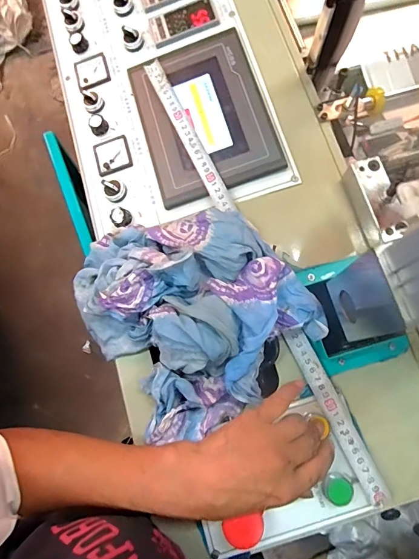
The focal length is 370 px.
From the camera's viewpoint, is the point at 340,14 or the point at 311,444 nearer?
the point at 311,444

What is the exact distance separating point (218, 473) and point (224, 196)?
0.306 metres

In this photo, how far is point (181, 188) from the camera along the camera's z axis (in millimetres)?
474

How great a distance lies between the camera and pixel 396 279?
0.806 ft

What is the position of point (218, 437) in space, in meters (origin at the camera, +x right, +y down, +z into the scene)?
(0.008, 0.136, 0.320)

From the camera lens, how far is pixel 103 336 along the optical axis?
41.4 centimetres

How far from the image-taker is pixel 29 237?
1.698m

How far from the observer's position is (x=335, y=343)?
16.91 inches

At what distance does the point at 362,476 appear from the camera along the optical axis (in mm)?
376

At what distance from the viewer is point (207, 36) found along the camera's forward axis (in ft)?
1.689

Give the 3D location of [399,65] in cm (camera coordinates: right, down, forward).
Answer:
(31.6, -35.5, 61.6)

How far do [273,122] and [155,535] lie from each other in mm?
464

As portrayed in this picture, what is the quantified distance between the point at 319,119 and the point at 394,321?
0.887 ft

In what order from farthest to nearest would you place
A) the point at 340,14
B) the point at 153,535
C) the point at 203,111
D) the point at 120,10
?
the point at 120,10
the point at 203,111
the point at 340,14
the point at 153,535

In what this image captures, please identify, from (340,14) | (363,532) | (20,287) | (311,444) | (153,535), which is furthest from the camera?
(20,287)

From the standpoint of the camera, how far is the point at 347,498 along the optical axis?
1.183 ft

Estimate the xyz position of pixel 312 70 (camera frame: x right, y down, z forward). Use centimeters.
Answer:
(13.5, -27.3, 48.5)

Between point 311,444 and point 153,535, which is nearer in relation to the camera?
point 153,535

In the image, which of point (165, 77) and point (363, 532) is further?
point (363, 532)

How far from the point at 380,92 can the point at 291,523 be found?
2.001 feet

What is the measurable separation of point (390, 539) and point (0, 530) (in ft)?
4.323

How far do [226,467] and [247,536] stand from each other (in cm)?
10.6

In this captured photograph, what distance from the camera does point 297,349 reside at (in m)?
0.411
